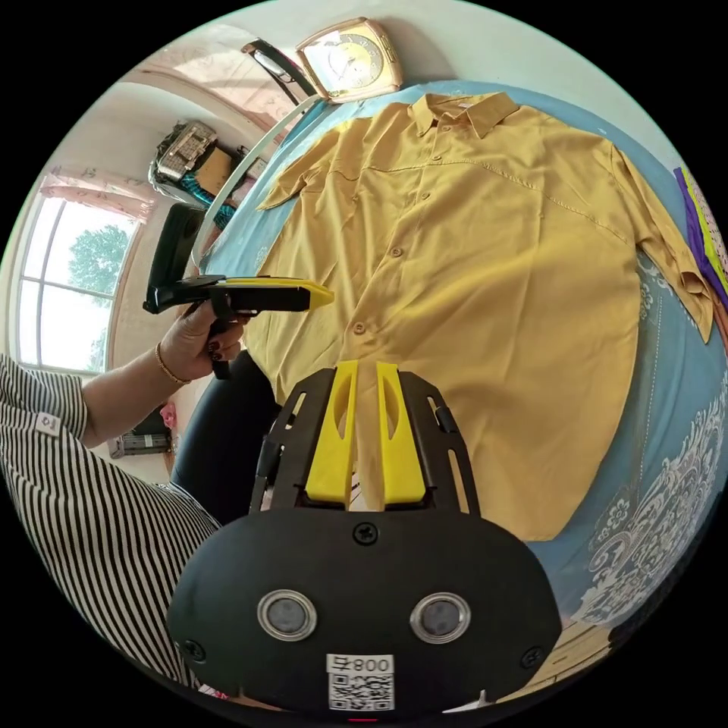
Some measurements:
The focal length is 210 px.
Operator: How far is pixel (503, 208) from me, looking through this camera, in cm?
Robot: The depth is 16.8 centimeters.
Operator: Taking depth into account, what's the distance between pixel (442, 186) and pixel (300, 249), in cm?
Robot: Approximately 22.6 centimeters.
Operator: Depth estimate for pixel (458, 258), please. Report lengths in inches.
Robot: 7.7 inches from the camera.
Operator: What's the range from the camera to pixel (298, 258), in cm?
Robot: Maybe 29.7 centimeters.
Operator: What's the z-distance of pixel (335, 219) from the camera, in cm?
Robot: About 26.6 centimeters from the camera.
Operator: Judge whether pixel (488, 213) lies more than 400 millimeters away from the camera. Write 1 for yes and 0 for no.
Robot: 0
